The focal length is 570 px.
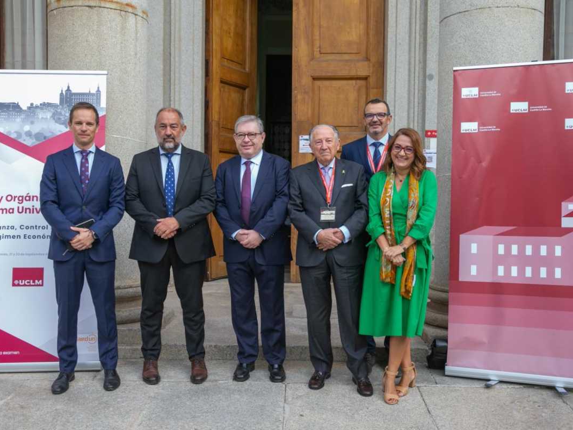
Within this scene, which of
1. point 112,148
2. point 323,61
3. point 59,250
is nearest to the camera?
point 59,250

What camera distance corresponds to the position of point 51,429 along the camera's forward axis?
3.41 metres

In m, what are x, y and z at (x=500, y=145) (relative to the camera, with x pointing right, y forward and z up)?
(1.57, 4.21, 0.51)

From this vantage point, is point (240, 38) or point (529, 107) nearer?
point (529, 107)

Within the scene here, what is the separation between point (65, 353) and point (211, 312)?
197 cm

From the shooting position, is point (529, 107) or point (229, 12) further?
point (229, 12)

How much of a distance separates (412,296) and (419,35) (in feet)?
13.4

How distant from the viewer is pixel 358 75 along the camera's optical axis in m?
7.14

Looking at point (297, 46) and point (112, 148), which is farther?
point (297, 46)

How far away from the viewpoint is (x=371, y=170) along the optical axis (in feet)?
14.3

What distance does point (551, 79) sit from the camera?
409 cm

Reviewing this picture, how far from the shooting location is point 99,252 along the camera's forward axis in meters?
4.05

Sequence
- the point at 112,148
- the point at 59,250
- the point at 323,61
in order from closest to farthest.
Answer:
the point at 59,250 < the point at 112,148 < the point at 323,61

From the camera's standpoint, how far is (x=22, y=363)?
14.5ft

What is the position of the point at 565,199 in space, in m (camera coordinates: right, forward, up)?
(1.99, 4.08, 0.11)

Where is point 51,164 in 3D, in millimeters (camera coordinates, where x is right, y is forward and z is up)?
(-1694, 4057, 362)

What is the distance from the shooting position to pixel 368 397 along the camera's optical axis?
3942mm

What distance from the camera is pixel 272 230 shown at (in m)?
4.08

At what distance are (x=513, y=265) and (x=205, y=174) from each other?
237 cm

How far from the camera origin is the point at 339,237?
155 inches

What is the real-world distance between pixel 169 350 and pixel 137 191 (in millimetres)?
1454

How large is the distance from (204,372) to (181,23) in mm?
4547

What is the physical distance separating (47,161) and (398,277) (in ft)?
8.62
